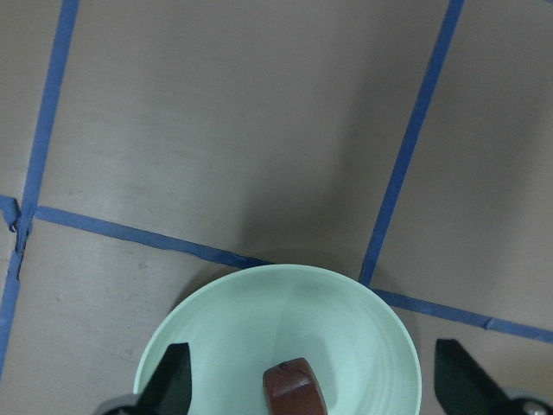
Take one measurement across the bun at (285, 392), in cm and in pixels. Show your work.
Real size ≈ 3.5 cm
Edge pixels: (265, 398), (318, 385)
Apparent size = √((318 - 265)² + (398 - 385)²) = 55 px
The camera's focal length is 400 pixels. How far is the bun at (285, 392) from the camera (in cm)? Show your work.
Distance from the camera = focal length × real size / apparent size = 400 × 3.5 / 55 = 25.5 cm
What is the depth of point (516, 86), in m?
0.282
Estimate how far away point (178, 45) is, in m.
0.259
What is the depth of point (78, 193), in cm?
26.8
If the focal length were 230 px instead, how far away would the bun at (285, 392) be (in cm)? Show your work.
Distance from the camera = focal length × real size / apparent size = 230 × 3.5 / 55 = 14.6 cm
